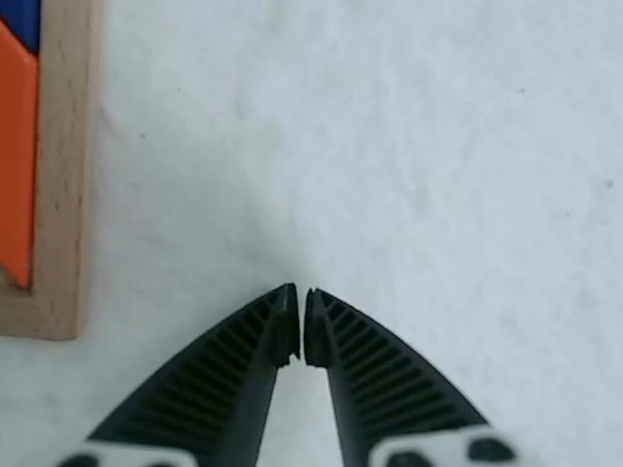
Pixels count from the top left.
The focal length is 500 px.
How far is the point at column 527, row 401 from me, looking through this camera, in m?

Roughly 0.14m.

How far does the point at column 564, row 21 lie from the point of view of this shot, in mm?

Looks like 123mm.

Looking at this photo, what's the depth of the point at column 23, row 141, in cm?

Close to 11cm.

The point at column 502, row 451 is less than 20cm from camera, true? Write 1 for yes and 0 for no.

1

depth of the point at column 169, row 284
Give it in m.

Roughly 0.13m.

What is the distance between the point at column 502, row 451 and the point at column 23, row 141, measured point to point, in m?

Roughly 0.11m in a straight line.

